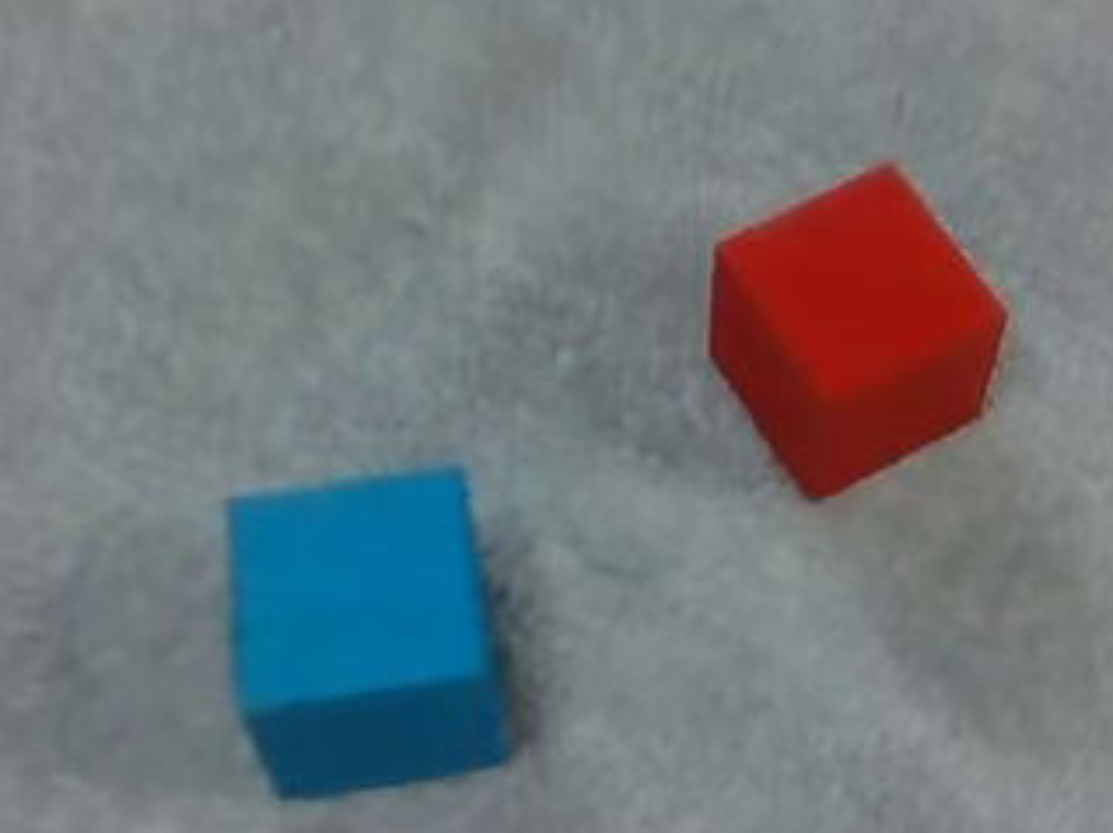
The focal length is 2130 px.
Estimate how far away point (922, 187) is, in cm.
42.7
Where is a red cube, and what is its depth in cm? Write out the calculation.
Position in the image: (859, 327)
Endpoints: (794, 210), (918, 445)
Size in pixels = sqrt((918 - 794)^2 + (445 - 210)^2) = 266 px
Actual size: about 4.9 cm
Distance from the camera = focal length * actual size / size in pixels = 2130 * 4.9 / 266 = 39.2 cm
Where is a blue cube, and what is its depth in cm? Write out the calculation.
Position in the image: (358, 596)
Endpoints: (337, 485), (383, 786)
Size in pixels = sqrt((383 - 337)^2 + (786 - 485)^2) = 304 px
Actual size: about 5.2 cm
Distance from the camera = focal length * actual size / size in pixels = 2130 * 5.2 / 304 = 36.4 cm
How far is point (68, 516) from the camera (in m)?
0.38
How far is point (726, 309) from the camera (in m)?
0.38
